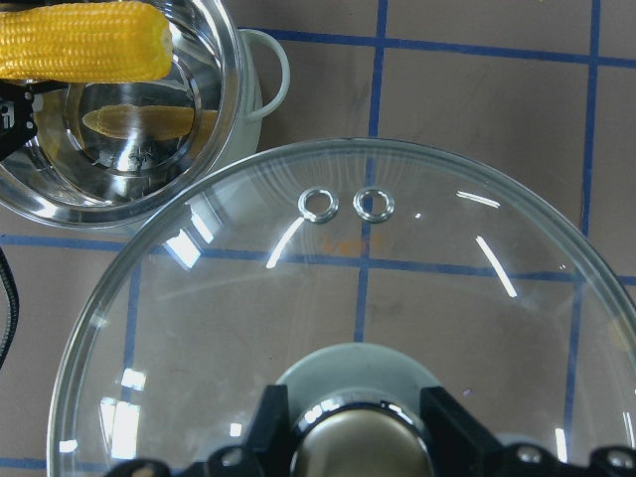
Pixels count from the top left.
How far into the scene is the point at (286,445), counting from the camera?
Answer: Approx. 13.0 cm
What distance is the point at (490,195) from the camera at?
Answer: Approx. 21.9 cm
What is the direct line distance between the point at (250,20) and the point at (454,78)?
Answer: Approx. 22.5 cm
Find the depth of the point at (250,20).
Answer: Approx. 48.5 cm
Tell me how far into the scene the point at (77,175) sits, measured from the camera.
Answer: Approx. 42.7 cm
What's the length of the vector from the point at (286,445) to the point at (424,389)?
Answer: Approx. 4.8 cm
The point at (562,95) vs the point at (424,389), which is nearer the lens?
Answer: The point at (424,389)
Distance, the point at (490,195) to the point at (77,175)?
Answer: Approx. 37.5 cm
